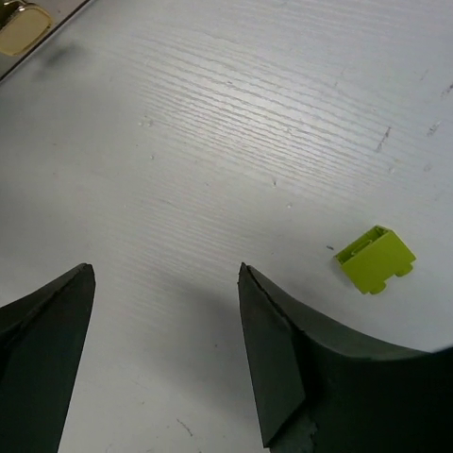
### the yellow-green lego at x=377, y=257 how wide
0.031 m or so.

### How far from the brass knob at x=23, y=23 is the yellow-green lego at x=377, y=257?
0.236 m or so.

### what is distance of the yellow-green lego at x=377, y=257 to the camera
Approximately 0.188 m.

